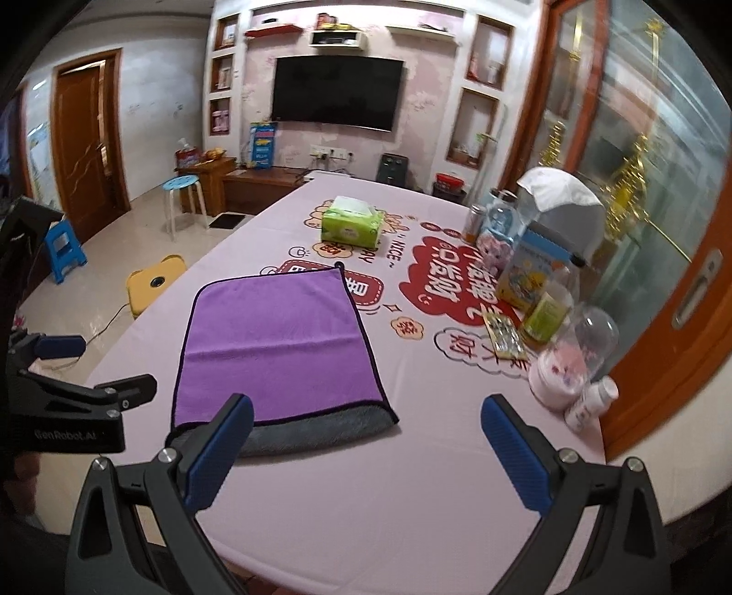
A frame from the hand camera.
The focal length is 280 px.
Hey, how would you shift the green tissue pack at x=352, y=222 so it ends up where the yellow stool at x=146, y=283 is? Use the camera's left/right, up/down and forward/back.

left by 86.0 cm, then down by 8.3 cm, then forward by 26.1 cm

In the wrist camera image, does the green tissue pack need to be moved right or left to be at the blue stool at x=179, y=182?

left

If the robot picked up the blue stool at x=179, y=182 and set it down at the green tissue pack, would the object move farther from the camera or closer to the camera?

closer

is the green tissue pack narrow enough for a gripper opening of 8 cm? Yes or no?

no

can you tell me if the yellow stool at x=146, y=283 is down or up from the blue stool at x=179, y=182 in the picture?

down

